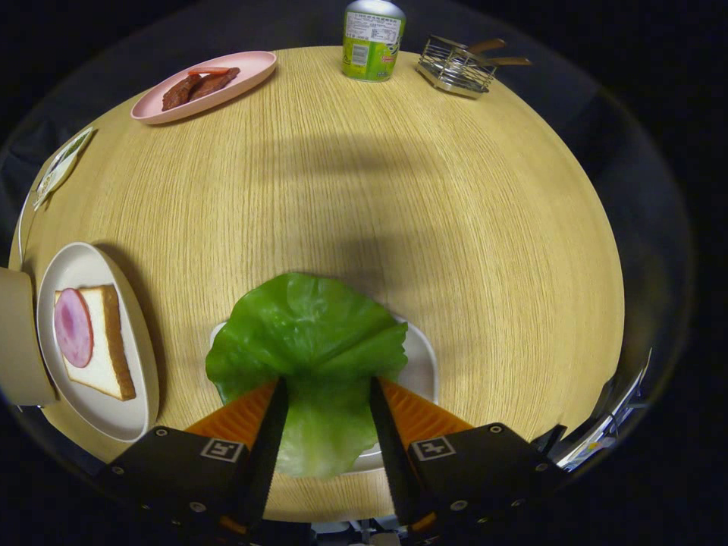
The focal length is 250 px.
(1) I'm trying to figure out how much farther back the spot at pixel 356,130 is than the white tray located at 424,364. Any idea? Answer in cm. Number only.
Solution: 3.8
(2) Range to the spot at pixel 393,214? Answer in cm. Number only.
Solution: 17.2
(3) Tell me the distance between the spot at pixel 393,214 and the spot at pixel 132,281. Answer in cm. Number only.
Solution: 21.7
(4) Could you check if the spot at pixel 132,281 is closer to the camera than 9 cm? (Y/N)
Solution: N.
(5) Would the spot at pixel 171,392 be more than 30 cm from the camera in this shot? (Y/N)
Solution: N.
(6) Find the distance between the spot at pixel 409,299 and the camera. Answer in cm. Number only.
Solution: 16.0
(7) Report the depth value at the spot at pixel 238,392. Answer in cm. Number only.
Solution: 12.0
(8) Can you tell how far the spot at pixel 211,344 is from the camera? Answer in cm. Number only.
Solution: 13.8
